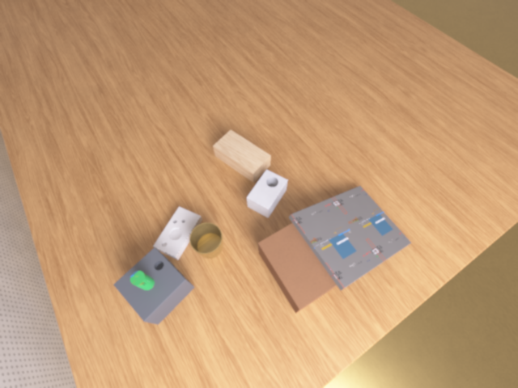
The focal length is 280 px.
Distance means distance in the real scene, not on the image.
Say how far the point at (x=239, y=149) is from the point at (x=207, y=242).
0.184 meters
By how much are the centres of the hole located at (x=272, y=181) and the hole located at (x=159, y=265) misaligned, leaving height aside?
0.226 meters
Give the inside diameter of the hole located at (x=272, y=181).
0.022 meters
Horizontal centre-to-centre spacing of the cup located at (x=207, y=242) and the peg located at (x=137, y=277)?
0.103 meters
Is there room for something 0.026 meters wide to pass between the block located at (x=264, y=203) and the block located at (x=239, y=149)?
nope
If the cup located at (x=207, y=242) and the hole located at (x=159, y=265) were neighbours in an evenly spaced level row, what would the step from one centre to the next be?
0.077 meters
